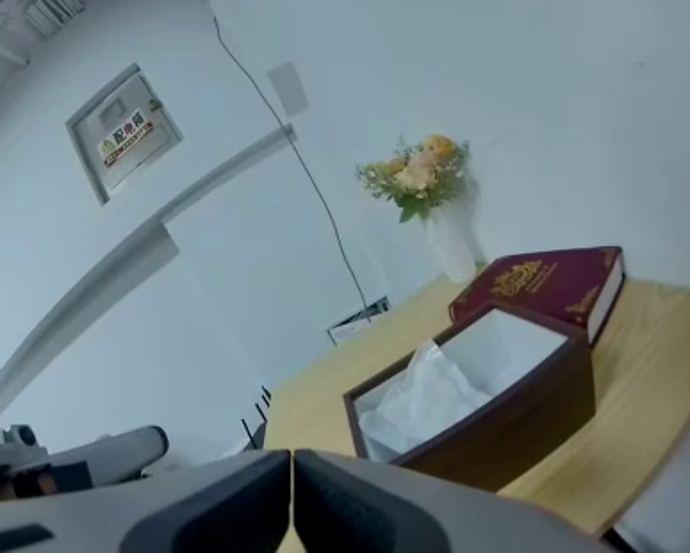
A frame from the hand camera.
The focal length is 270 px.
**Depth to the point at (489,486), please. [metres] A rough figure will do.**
0.18 metres

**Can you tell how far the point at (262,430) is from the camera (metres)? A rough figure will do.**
0.99 metres

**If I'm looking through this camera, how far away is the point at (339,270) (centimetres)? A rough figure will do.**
111 centimetres

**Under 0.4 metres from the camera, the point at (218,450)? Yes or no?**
no

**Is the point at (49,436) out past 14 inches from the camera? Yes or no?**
yes

